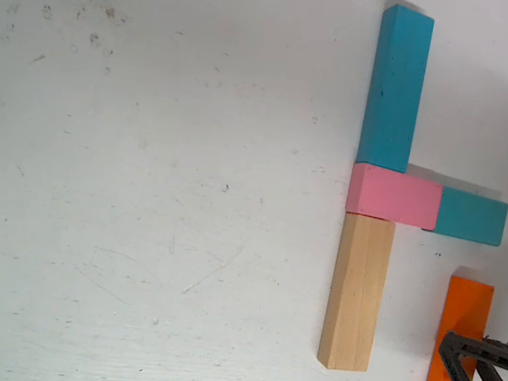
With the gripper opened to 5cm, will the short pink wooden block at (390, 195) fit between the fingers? yes
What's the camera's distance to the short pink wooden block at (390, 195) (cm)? 27.5cm
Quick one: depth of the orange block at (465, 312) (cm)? 32.2cm
